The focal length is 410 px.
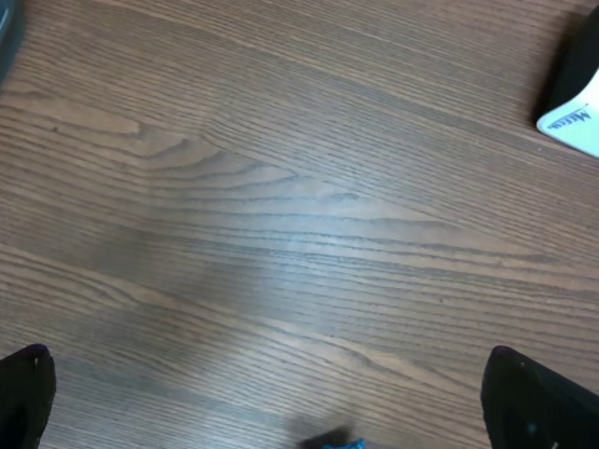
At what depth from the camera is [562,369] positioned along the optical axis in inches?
14.76

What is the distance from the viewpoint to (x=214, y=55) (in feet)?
1.08

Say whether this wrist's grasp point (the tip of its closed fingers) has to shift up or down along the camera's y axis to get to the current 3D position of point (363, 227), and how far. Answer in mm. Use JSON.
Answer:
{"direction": "up", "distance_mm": 31}

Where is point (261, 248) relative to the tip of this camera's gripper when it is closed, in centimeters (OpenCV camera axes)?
(-2.2, -1.4, 23.5)

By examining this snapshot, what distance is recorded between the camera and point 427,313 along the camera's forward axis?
13.92 inches

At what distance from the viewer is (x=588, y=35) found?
353 mm

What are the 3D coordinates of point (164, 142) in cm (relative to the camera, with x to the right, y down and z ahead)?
(-10.9, -6.6, 31.8)

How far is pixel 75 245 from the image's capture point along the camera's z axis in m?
0.30

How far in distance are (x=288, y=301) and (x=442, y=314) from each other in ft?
0.44

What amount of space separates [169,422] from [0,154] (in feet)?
0.82

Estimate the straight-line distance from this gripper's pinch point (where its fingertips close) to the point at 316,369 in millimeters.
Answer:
255

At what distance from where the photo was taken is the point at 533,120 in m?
0.38

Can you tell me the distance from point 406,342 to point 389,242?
0.09 metres

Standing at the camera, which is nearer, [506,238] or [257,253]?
[257,253]

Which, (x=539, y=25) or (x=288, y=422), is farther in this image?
(x=539, y=25)

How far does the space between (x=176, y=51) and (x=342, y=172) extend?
16.9 cm

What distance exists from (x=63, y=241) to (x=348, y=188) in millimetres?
234

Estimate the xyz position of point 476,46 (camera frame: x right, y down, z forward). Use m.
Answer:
(0.155, -0.157, 0.372)

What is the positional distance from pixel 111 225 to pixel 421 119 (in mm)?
273

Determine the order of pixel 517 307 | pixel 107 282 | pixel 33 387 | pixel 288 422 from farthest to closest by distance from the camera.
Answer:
1. pixel 517 307
2. pixel 288 422
3. pixel 107 282
4. pixel 33 387

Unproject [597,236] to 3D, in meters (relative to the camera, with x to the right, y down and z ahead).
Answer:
(0.265, 0.011, 0.386)

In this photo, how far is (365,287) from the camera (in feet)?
1.13

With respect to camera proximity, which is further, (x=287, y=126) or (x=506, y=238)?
(x=506, y=238)

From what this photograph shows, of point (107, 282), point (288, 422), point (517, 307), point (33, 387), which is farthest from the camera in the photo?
point (517, 307)

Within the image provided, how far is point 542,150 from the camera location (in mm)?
380

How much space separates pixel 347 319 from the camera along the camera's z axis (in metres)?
0.34

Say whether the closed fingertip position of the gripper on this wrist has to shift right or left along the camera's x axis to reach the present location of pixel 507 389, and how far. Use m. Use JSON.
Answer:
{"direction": "right", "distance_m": 0.051}
